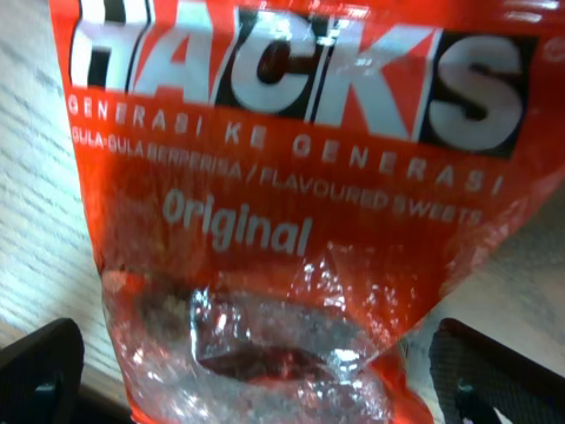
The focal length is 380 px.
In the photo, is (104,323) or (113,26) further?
(104,323)

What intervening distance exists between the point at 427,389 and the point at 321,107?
12.4cm

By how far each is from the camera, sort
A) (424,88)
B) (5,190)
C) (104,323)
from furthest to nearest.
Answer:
(104,323) → (5,190) → (424,88)

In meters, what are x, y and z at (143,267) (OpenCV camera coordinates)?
(-0.031, 0.012, 0.082)

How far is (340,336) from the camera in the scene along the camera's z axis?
8.1 centimetres

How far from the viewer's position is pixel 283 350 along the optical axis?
8.3 centimetres

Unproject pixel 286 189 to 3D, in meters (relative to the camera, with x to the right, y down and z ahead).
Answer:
(0.001, -0.004, 0.069)

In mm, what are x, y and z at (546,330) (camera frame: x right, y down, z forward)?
(85, 38, 128)

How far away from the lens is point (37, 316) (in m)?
0.134

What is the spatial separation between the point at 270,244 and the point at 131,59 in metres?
0.046

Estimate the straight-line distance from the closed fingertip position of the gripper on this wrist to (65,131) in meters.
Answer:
0.076

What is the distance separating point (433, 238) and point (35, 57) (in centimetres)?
9.9

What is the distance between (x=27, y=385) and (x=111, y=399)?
0.101 m

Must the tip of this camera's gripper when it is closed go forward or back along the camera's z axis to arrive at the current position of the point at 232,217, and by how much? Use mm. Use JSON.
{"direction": "back", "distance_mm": 23}

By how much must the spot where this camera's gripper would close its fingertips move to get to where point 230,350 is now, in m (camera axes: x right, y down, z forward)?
(-0.005, -0.004, -0.011)

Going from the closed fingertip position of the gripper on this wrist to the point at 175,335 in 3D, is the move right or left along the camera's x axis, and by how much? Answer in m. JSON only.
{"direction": "left", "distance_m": 0.017}

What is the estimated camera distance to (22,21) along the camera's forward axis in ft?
0.279

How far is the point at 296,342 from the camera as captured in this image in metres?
0.082

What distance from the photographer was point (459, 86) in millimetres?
64

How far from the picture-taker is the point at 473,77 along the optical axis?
0.208 ft

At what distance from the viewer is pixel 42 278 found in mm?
125

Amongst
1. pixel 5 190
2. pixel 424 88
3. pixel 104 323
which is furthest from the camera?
pixel 104 323

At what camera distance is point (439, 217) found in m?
0.068

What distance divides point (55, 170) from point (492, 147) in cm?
10.7

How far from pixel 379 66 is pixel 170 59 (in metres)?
0.039

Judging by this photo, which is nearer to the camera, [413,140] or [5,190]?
[413,140]

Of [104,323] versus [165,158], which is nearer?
[165,158]
